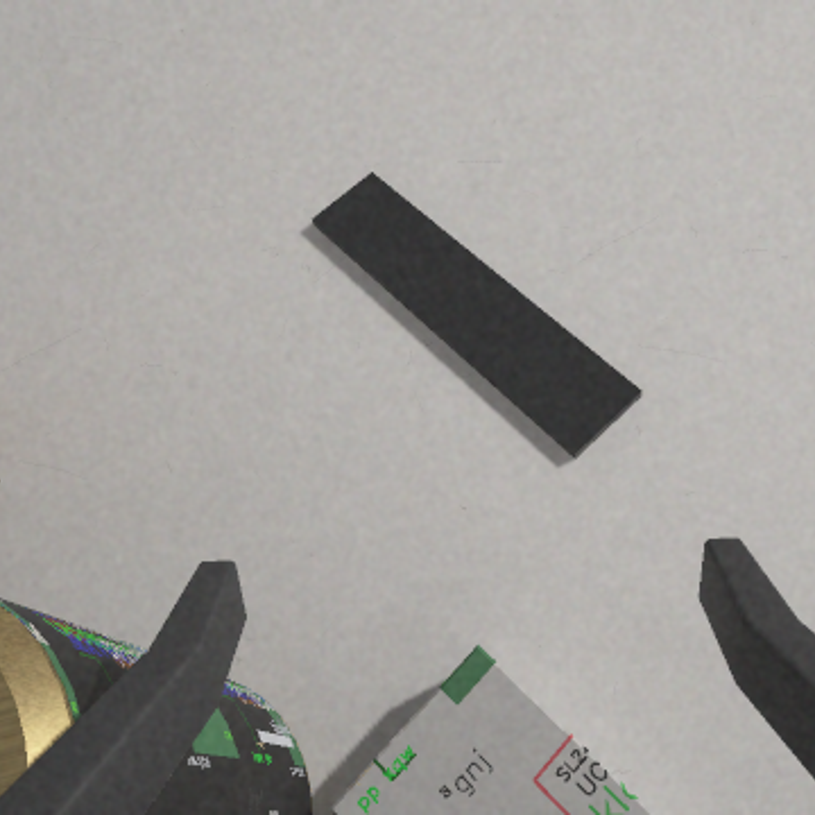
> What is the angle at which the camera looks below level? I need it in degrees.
~62 degrees
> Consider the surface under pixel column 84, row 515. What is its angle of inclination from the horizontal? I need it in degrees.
~0 degrees
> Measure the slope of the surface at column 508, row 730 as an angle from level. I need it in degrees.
~0 degrees
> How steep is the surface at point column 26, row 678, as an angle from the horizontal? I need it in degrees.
~45 degrees
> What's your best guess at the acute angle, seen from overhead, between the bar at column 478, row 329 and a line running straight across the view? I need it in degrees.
~49 degrees
